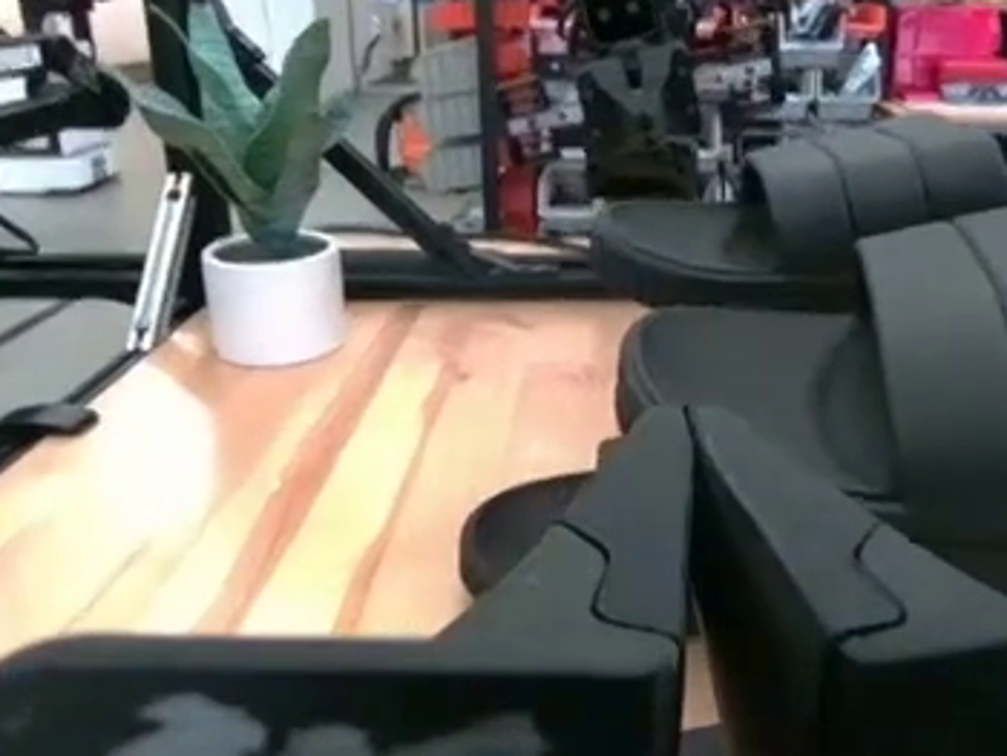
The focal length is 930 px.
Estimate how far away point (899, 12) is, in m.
2.226
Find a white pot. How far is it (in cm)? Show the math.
Pixel: (271, 297)
Edge pixels: (209, 306), (341, 292)
Size in pixels = √((341 - 209)² + (306 - 292)²) = 133 px
Physical size ≈ 8.8 cm
Distance from the camera = focal length · physical size / size in pixels = 930 · 8.8 / 133 = 61.5 cm
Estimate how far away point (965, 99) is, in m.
2.174
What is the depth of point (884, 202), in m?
0.282
